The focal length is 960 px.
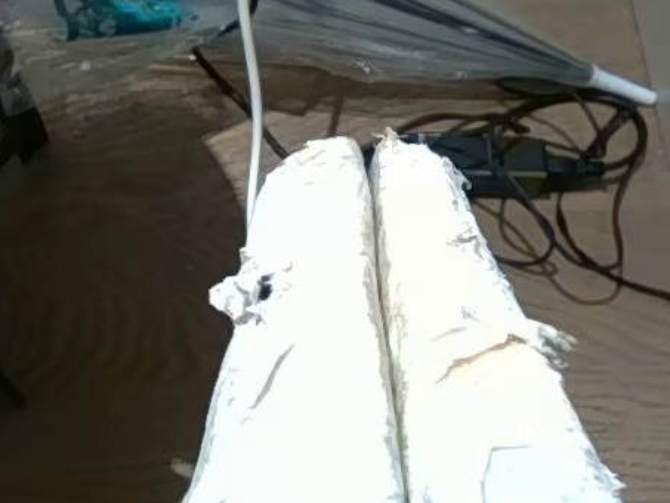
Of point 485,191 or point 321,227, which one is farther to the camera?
point 485,191

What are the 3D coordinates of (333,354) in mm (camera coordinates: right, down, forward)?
(0, 9, 89)

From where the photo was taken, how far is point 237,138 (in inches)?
32.33

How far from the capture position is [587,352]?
2.454 feet

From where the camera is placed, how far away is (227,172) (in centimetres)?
81.0

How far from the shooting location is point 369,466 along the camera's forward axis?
0.079 m

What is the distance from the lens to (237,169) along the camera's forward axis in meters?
0.814

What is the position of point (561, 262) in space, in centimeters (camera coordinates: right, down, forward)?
(17.8, 0.8, 76.8)

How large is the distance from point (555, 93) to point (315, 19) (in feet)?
0.714

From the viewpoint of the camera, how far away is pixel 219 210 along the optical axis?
800 millimetres

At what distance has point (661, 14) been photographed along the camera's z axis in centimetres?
79.3

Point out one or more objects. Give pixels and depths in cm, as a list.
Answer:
- floor (45, 386): 74.9 cm

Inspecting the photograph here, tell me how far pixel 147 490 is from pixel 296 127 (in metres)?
0.319

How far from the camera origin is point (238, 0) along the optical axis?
0.679 metres

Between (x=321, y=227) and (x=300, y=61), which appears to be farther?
(x=300, y=61)

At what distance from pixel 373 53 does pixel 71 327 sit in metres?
0.332

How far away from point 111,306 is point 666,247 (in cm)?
44.8
